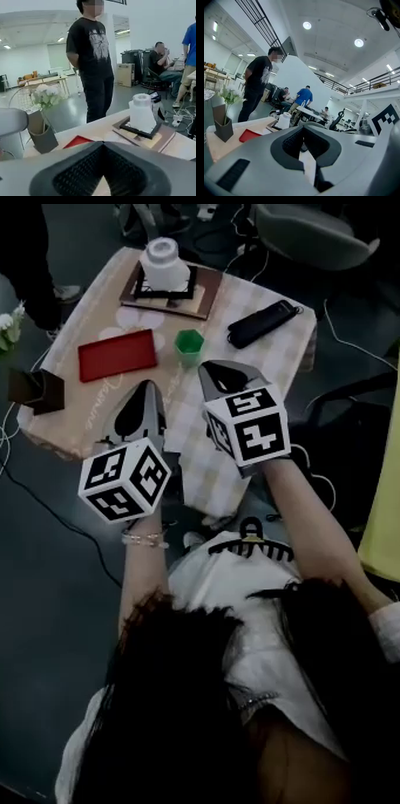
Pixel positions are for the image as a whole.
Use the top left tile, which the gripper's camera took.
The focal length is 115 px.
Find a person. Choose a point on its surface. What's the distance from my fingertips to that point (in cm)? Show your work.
Where the fingertips would meet: at (98, 136), depth ~ 10.7 cm
Person: at (92, 64), depth ~ 101.2 cm
Ahead = object depth - fingertip depth = 101.2 - 10.7 = 90.5 cm
Right of the fingertips ~ -11.2 cm
Down from the fingertips ~ -22.0 cm
Distance = sqrt(ahead**2 + right**2 + down**2) = sqrt(90.5**2 + (-11.2)**2 + (-22.0)**2) = 93.8 cm
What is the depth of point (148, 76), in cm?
282.3
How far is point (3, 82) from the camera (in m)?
4.178
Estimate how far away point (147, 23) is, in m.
3.088
